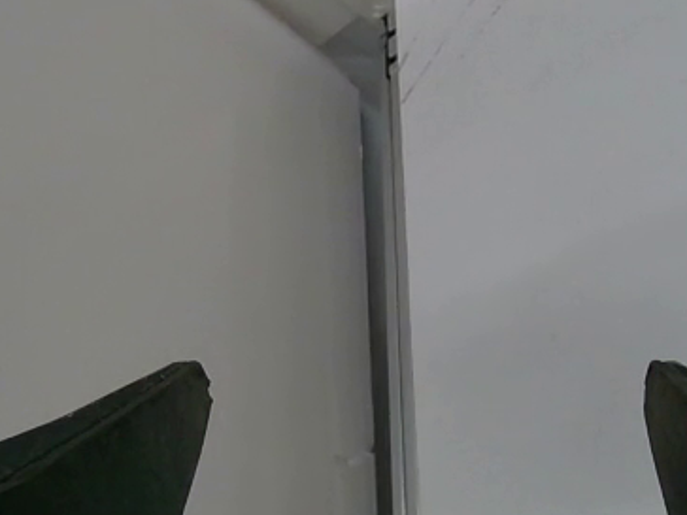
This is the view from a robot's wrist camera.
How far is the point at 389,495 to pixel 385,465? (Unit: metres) 0.022
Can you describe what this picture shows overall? It is a close, slightly blurry view of two large, plain, pale surfaces with a narrow grey gap or strip running up between them. A few dark marks show near the top, by the edge of the right-hand surface. Dark gripper fingers poke into view at the lower left and lower right.
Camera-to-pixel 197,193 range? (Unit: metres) 0.500
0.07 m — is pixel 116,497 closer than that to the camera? no
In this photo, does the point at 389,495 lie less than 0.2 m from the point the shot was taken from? no
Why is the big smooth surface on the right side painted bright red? It isn't red; the surface on the right is a pale whitish grey.
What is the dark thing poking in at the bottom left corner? Probably one of the gripper's fingers
